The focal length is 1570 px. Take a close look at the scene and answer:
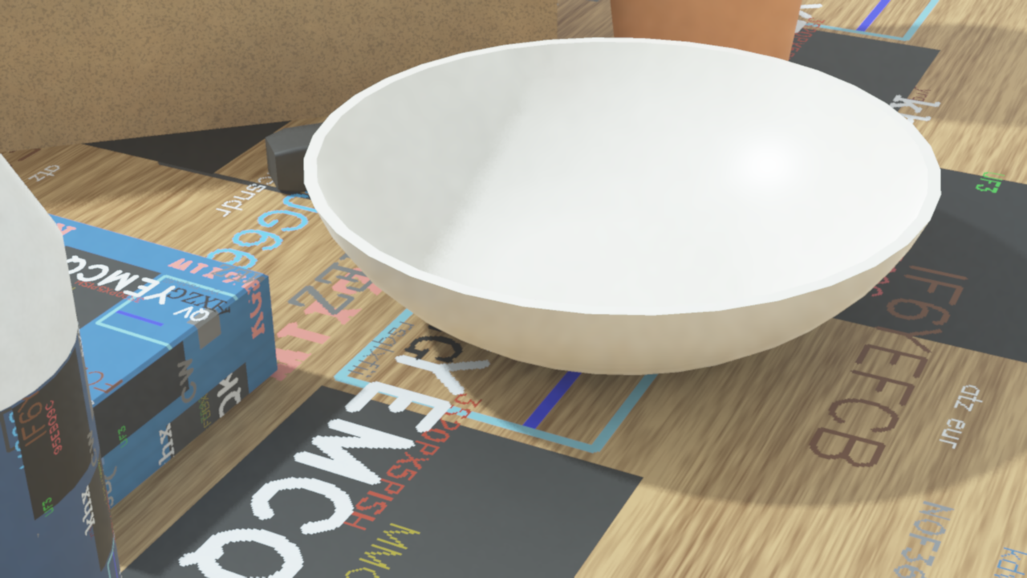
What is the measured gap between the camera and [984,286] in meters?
0.404

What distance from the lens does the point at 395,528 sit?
1.054 feet

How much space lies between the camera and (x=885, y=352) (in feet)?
1.238

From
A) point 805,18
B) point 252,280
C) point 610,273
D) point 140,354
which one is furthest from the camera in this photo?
point 805,18

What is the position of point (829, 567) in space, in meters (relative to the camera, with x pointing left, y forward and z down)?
(-0.062, 0.310, 0.055)

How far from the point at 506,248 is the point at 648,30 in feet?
0.404

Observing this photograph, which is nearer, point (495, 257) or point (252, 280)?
point (252, 280)

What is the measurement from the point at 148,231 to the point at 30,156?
0.217ft

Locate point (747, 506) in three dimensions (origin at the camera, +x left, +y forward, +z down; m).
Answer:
(-0.049, 0.327, 0.045)

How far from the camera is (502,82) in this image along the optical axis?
442mm

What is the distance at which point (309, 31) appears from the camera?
0.484 metres

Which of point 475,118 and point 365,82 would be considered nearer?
point 475,118

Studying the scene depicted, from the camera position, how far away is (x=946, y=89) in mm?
515

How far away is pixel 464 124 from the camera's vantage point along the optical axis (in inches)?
17.15

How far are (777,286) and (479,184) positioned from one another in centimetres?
8.8

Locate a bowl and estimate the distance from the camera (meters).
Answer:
(621,199), 0.437 meters

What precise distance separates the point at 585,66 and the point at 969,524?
0.601 ft

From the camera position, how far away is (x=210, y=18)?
0.474m
